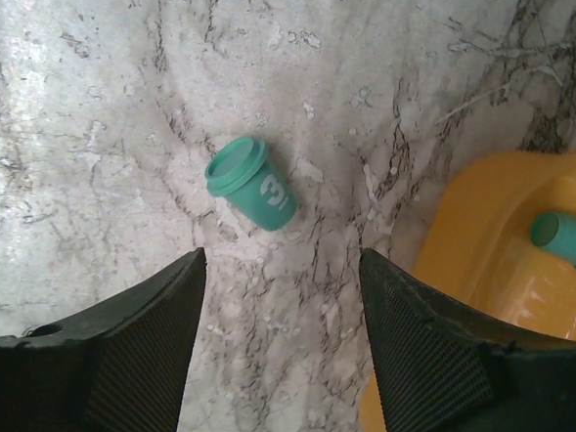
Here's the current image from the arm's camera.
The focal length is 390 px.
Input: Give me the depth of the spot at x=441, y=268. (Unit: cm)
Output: 19.9 cm
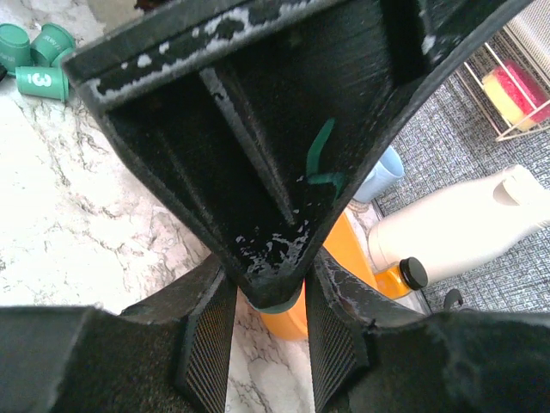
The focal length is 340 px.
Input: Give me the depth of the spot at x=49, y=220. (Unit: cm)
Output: 29.8 cm
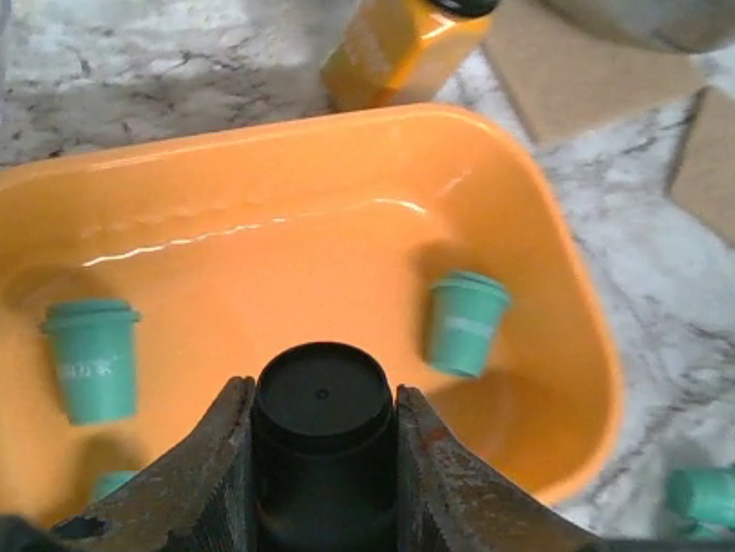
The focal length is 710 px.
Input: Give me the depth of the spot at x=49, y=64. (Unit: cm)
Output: 30.7 cm
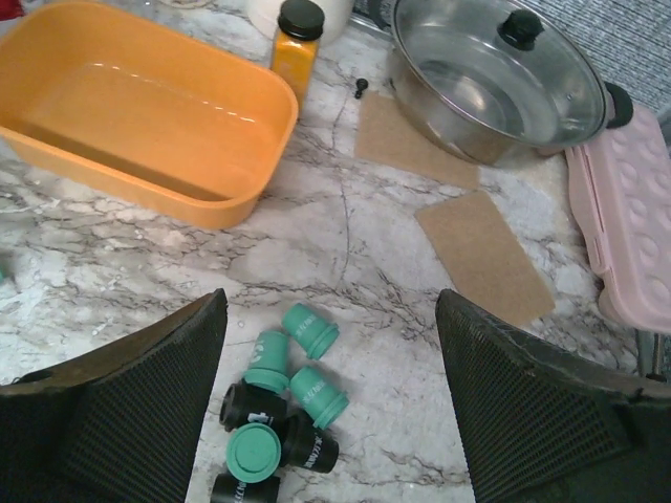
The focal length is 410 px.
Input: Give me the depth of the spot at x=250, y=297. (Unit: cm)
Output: 36.1 cm
